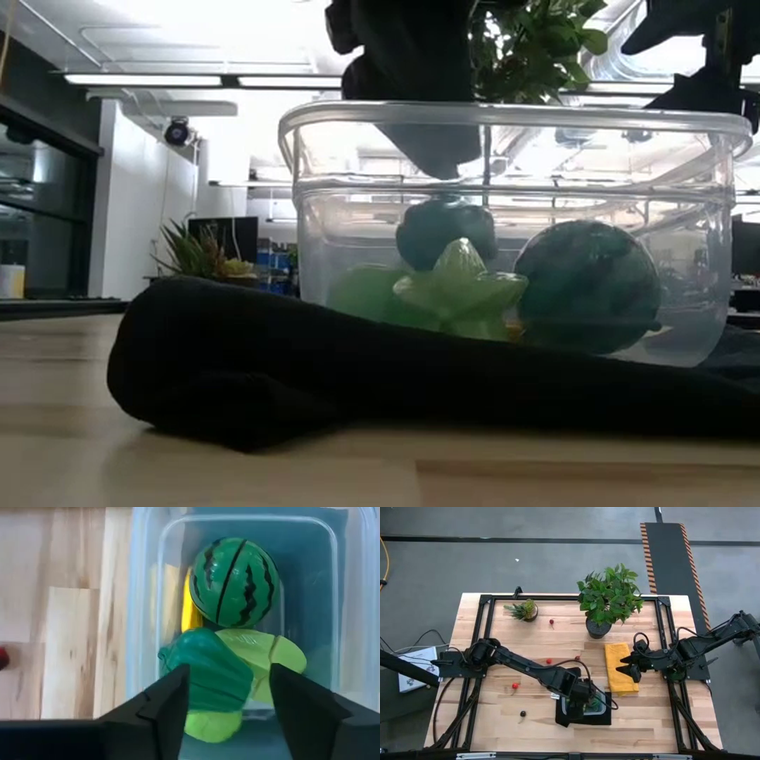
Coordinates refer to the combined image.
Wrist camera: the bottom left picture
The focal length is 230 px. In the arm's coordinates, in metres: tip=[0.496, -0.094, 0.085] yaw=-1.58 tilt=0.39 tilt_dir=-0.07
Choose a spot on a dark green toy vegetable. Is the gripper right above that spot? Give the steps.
Dark green toy vegetable: pixel (208, 672)
Going straight down, the gripper lands at: (231, 672)
Offset right in the image: about -0.012 m
Offset up in the image: about 0.000 m
Image right, in the arm's axes = (cos(yaw), sin(yaw)) = (cos(-1.58), sin(-1.58)) = (-0.009, -1.000)
Image up, in the arm's axes = (-sin(yaw), cos(yaw)) = (1.000, -0.009)
Move = offset right * image right + offset up * image up = -0.012 * (-0.009, -1.000) + 0.000 * (1.000, -0.009) = (0.000, 0.012) m
Goal = tip + move = (0.496, -0.094) + (0.000, 0.012) = (0.496, -0.082) m
Distance to move = sqrt(0.000^2 + 0.012^2) = 0.012 m
Lined up (within 0.02 m)? 0.012 < 0.02, so yes
